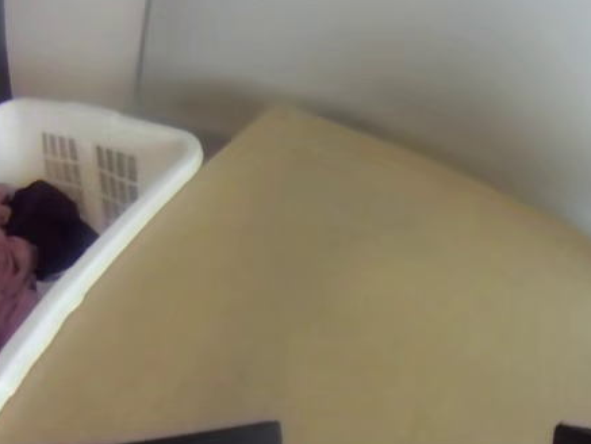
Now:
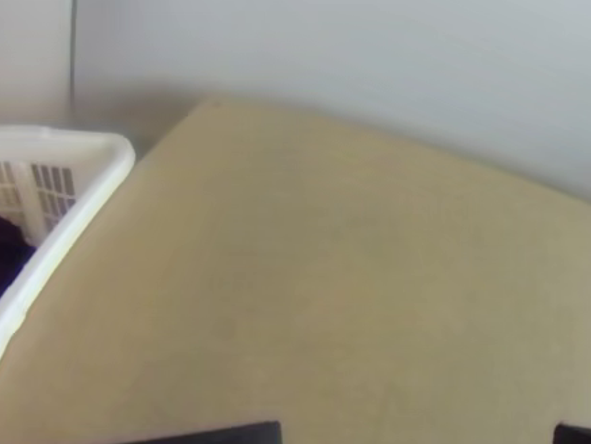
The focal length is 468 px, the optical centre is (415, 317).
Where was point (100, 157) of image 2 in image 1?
[168, 151]
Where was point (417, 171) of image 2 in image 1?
[468, 205]
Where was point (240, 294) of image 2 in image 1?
[292, 305]
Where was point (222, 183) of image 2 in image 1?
[284, 195]
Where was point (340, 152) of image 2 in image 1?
[397, 178]
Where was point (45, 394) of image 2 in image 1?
[96, 373]
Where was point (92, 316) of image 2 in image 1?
[149, 305]
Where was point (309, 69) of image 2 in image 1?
[374, 90]
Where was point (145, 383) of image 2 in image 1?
[194, 376]
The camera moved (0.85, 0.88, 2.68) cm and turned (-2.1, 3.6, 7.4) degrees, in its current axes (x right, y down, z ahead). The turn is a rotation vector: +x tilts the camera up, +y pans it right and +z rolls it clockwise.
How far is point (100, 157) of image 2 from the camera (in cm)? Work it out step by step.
Same point in image 1: (168, 151)
Lens distortion: too large to triangulate
Estimated depth: about 39.4 cm
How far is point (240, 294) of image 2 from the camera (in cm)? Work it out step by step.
Same point in image 1: (292, 305)
Lens distortion: too large to triangulate
Estimated depth: about 33.9 cm
